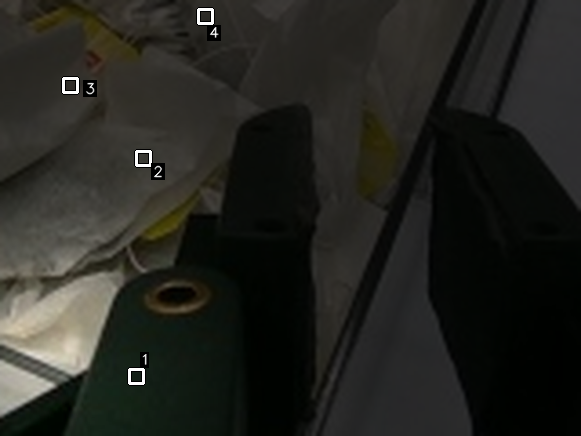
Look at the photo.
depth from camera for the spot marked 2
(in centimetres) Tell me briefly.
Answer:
13.3 cm, roughly.
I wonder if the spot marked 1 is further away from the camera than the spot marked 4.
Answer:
No.
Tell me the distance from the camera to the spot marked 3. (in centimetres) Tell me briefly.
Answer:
Roughly 13.5 cm.
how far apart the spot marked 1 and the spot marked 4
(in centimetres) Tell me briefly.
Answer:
The distance is about 12.8 cm.
